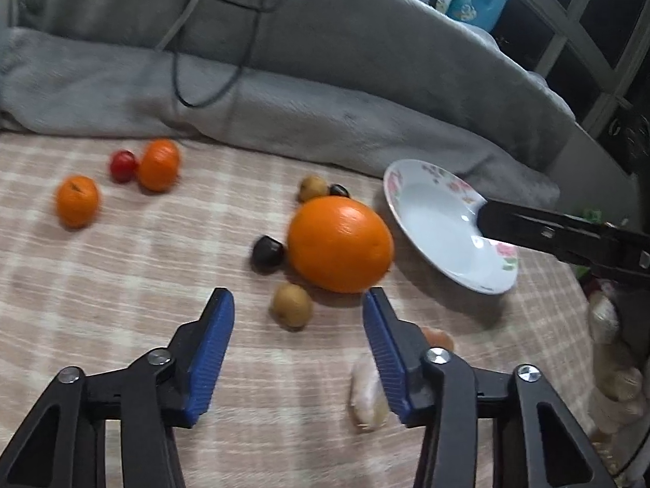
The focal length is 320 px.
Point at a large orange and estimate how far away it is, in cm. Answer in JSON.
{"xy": [341, 246], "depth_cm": 19.0}
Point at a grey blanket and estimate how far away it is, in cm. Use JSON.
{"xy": [47, 84], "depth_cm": 21.8}
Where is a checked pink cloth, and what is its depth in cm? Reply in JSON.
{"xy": [33, 298], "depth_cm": 13.7}
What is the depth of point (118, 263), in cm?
18.0
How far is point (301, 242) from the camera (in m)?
0.199
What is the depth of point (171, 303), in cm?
17.5
